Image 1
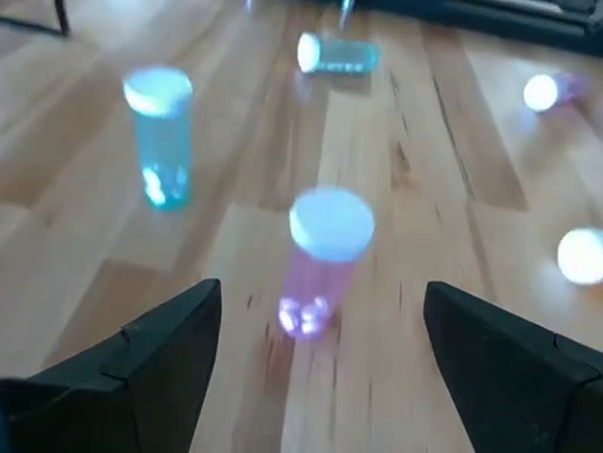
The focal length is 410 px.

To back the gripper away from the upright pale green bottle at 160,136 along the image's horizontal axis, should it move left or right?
right

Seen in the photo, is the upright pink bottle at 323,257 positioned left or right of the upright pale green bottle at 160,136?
right

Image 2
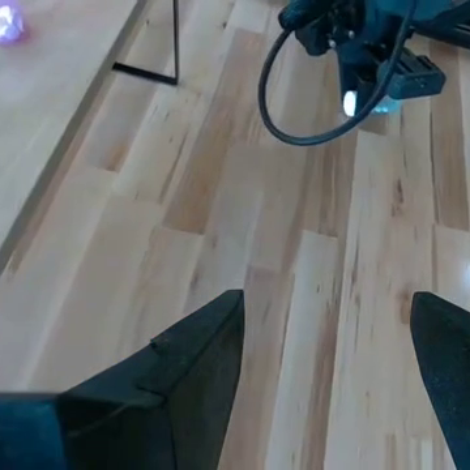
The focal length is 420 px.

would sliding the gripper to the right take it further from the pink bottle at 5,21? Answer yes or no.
yes

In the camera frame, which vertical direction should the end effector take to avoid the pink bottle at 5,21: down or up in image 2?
down

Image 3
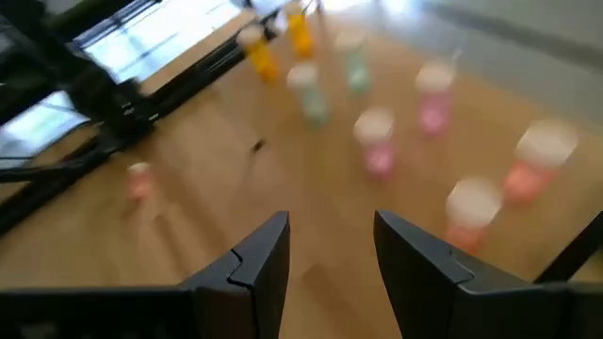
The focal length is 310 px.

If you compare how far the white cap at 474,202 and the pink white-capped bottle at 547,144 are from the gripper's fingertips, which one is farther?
the pink white-capped bottle

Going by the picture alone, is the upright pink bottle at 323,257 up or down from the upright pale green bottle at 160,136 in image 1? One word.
down

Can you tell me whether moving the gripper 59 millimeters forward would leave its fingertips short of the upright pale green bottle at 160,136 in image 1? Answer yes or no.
yes

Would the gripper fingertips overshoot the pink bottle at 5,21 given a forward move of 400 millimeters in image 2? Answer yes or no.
yes

